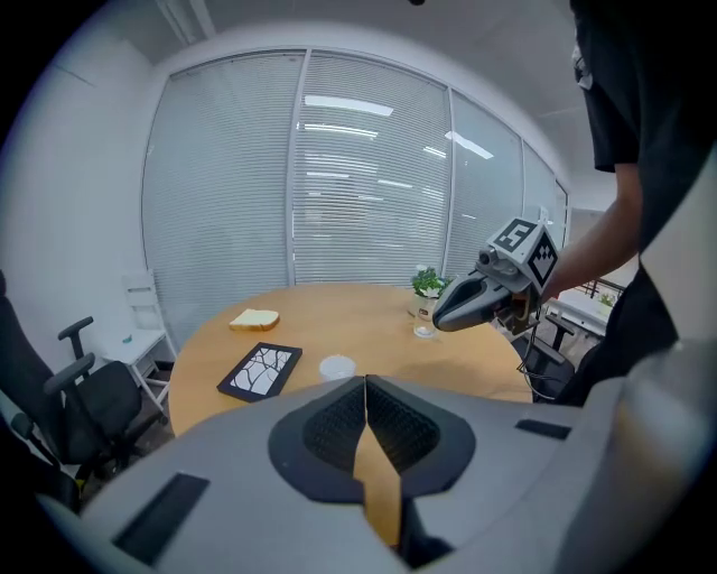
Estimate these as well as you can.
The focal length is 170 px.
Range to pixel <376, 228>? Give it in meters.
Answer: 1.018
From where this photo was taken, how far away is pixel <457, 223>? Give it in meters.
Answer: 1.143
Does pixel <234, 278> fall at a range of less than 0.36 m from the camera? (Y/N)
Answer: N
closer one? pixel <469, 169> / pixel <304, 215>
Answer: pixel <304, 215>
